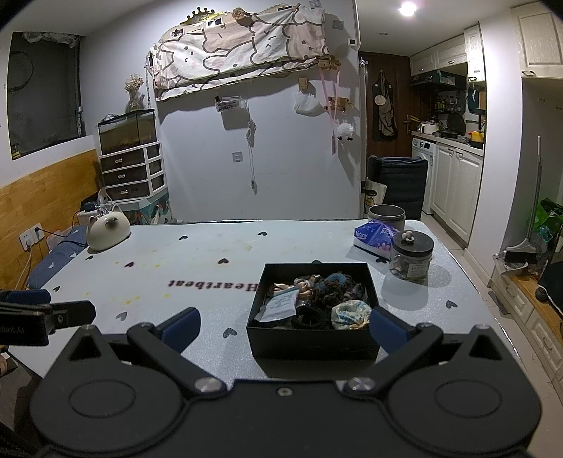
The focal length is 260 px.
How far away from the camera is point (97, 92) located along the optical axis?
46.09 inches

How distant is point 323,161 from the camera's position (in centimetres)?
134.1

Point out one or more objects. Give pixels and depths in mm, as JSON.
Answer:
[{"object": "lidded jar", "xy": [411, 257], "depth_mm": 508}, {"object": "box", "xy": [312, 340], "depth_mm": 350}, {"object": "cat figurine", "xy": [105, 232], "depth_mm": 735}]

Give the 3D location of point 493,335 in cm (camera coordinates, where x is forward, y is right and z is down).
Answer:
(6.7, 7.3, 3.2)

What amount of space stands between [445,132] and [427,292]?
263.3 centimetres

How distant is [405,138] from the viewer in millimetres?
3041

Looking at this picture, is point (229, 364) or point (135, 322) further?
point (135, 322)

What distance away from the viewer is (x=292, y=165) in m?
1.370

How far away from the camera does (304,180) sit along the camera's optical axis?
4.603ft

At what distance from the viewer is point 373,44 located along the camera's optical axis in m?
2.280

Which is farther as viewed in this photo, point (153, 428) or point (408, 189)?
point (408, 189)

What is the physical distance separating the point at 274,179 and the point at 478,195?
160.5 centimetres

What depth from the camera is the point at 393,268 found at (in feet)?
1.856

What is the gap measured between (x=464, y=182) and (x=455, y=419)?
2420mm

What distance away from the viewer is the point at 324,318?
15.30 inches

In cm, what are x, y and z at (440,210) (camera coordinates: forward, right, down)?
(239.4, 160.1, -35.8)

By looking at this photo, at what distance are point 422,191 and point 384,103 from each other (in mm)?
2158

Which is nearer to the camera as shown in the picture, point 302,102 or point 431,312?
point 431,312
